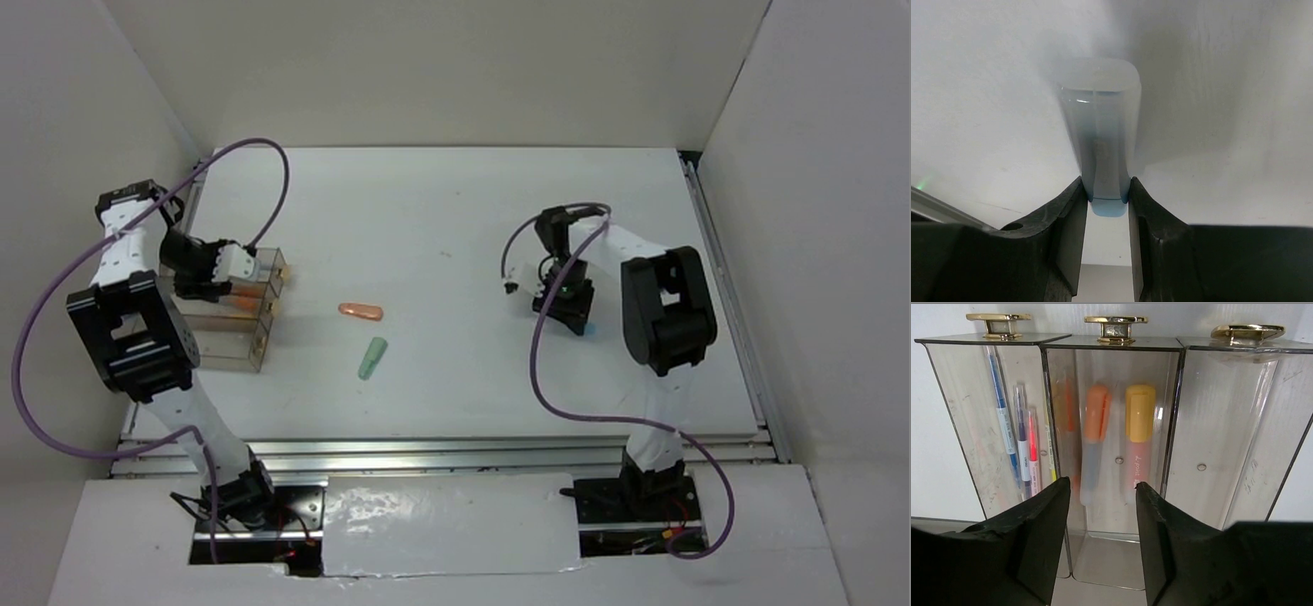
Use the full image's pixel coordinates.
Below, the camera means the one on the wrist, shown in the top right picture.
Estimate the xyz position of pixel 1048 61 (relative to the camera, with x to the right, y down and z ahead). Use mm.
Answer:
(-28, -35, 99)

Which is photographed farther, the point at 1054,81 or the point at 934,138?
the point at 934,138

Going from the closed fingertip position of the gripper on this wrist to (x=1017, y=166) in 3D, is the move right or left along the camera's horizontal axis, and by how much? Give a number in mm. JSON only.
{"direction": "left", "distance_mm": 64}

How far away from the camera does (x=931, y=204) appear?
0.260 meters

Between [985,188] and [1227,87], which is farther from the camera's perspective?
[985,188]

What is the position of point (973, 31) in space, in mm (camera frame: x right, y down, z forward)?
(-54, -44, 91)

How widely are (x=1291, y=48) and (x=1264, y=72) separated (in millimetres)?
11

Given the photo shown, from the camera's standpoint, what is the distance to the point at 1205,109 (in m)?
0.110

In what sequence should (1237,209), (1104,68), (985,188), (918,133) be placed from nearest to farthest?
1. (1104,68)
2. (918,133)
3. (1237,209)
4. (985,188)

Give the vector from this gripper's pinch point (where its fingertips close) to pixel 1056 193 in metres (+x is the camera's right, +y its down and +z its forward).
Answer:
(-0.045, 0.018, 0.054)

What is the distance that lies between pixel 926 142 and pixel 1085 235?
0.186m

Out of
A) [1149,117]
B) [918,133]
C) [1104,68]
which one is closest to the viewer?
[1104,68]

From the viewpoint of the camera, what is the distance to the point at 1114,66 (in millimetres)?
70

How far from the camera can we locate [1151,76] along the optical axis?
0.324 ft

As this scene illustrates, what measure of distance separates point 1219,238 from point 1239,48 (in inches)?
3.02

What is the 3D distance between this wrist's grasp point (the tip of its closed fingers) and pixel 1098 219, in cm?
10.0

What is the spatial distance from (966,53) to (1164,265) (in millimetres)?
108

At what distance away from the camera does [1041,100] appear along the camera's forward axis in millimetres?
117

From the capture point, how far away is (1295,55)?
8.5 cm

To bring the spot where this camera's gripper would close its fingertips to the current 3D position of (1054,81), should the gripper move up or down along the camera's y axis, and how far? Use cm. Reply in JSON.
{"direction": "up", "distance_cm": 4.9}

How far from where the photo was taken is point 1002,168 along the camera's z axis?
0.579 feet

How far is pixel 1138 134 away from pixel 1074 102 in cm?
5.8

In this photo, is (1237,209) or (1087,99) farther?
(1237,209)

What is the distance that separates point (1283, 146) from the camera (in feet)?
0.408

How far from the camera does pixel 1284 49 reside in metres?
0.084

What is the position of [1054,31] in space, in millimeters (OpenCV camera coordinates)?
(-23, -42, 88)

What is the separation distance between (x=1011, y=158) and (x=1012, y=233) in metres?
0.110
